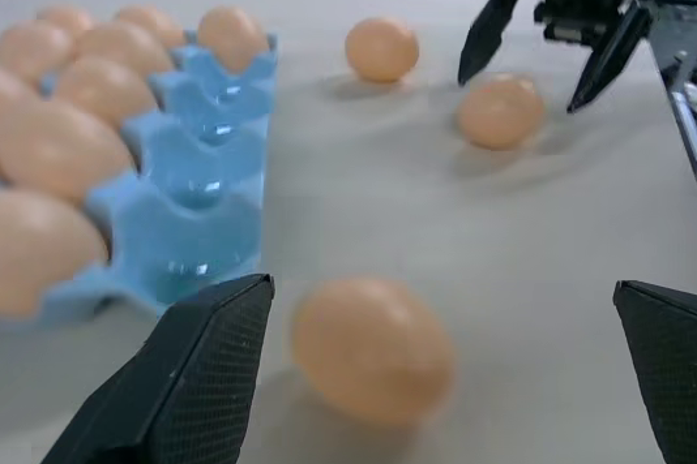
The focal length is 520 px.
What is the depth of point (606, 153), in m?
0.297
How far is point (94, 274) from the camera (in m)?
0.153
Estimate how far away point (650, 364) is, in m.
0.091
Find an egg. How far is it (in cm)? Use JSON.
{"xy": [371, 347], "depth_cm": 13.4}
